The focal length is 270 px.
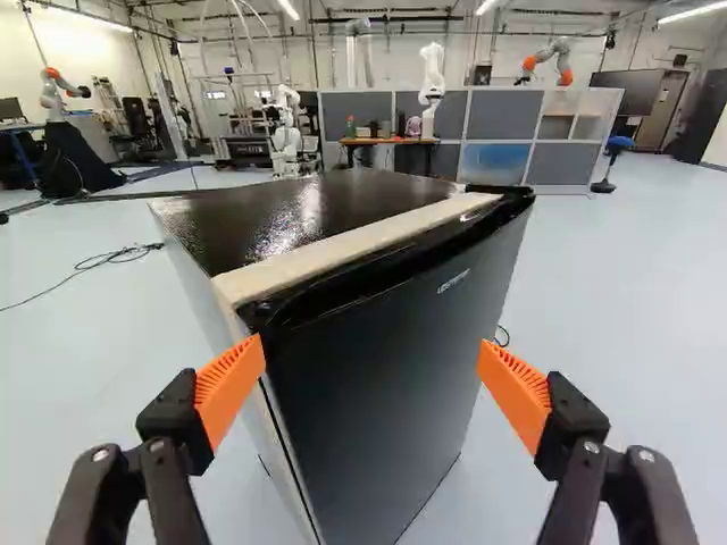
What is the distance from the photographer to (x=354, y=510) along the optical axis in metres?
0.40

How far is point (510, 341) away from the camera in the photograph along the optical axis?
130.2cm

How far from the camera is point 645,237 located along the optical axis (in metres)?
2.40

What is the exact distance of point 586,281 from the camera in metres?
1.78

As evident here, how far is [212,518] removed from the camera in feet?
2.32

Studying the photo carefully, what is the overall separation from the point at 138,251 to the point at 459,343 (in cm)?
276.3

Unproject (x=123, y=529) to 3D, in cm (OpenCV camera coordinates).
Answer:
(-8.9, 8.7, 9.2)

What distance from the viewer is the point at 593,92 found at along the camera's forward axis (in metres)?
3.10

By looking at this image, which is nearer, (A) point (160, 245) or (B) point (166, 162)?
(A) point (160, 245)

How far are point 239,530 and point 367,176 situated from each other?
934 mm

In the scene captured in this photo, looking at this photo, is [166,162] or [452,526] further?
[166,162]

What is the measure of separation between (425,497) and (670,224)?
373.5cm

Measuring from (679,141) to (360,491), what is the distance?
422.91 inches

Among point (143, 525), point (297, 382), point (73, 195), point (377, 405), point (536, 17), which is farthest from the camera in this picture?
point (536, 17)

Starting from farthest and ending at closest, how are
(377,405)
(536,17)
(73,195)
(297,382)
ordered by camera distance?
(536,17) → (73,195) → (377,405) → (297,382)

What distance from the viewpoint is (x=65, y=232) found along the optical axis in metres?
2.68

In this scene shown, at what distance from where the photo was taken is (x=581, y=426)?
11.1cm

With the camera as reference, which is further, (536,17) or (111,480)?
(536,17)

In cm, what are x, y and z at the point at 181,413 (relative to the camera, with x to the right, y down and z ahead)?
(-8.0, 5.4, 11.2)

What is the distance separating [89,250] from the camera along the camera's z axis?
2.26 metres

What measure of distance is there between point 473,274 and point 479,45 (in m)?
9.45

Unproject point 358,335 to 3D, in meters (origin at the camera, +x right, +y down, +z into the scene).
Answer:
(-0.015, 0.047, 0.249)

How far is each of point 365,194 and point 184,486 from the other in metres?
0.43
